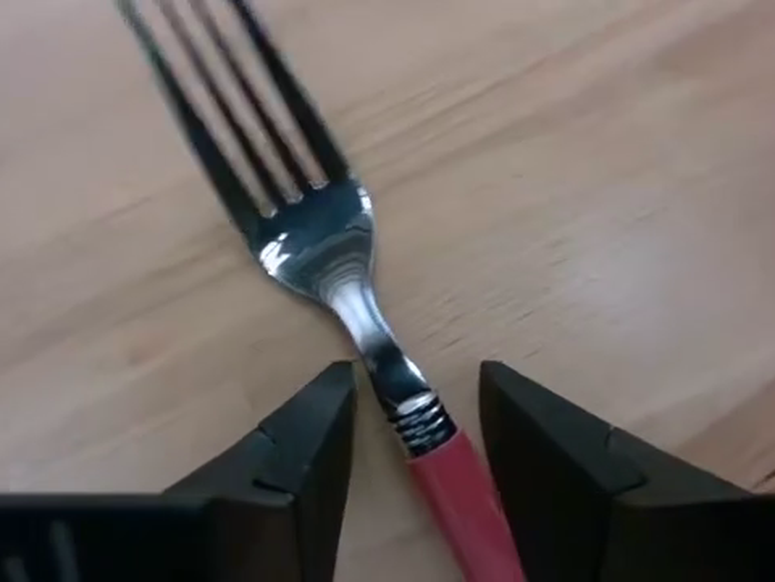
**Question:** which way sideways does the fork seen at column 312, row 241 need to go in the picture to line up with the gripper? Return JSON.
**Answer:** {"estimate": "right"}

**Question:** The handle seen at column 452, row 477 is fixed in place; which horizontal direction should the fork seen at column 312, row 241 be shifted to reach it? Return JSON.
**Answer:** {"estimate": "right"}

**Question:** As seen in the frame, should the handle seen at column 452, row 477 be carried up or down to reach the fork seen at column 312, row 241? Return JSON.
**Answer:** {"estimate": "up"}

